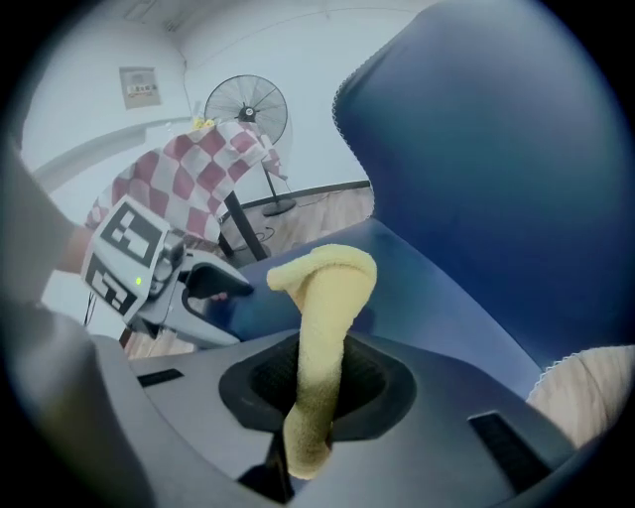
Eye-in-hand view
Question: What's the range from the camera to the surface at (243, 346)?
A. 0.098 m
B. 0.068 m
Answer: B

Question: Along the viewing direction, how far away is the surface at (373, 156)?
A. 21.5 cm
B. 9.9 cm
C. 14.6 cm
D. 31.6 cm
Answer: A

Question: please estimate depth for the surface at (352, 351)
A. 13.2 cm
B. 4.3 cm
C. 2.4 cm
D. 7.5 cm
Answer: D

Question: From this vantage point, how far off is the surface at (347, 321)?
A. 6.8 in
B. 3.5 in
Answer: B

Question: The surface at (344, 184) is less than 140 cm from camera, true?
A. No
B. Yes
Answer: A

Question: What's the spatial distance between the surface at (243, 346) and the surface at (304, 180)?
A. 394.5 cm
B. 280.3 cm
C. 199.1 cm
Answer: C

